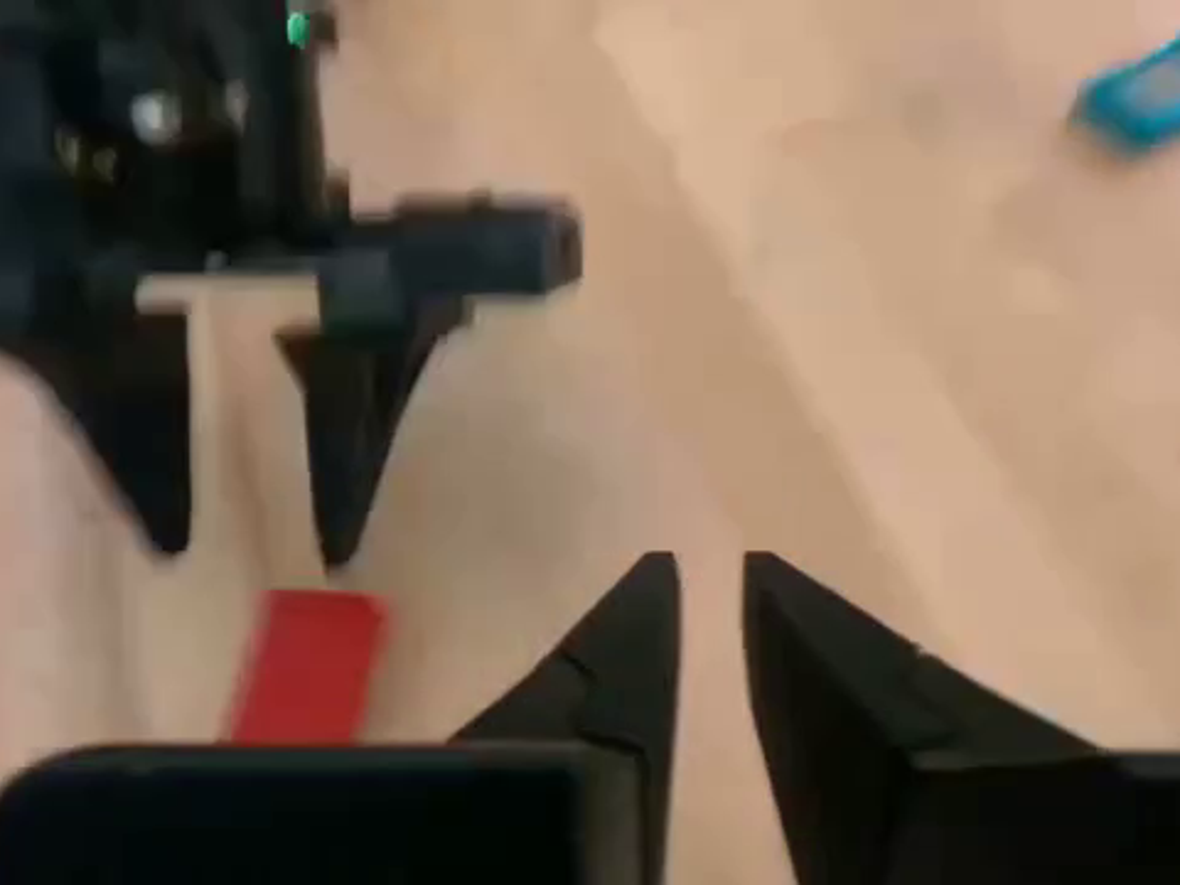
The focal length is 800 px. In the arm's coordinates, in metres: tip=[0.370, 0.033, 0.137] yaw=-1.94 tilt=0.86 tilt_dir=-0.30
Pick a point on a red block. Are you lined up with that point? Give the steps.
Red block: at (315, 647)
Where the gripper would land if lowered straight down: (701, 739)
Gap right in the image ≈ -0.112 m
Gap up in the image ≈ 0.022 m
Image right, in the arm's axes = (cos(yaw), sin(yaw)) = (cos(-1.94), sin(-1.94)) = (-0.361, -0.933)
Image up, in the arm's axes = (-sin(yaw), cos(yaw)) = (0.933, -0.361)
Move = gap right × image right + gap up × image up = -0.112 × (-0.361, -0.933) + 0.022 × (0.933, -0.361) = (0.061, 0.097) m
Goal = tip + move = (0.370, 0.033) + (0.061, 0.097) = (0.431, 0.130) m
Length of the move = √(0.061² + 0.097²) = 0.115 m
Lined up (within 0.02 m)? 0.115 ≥ 0.02, so no
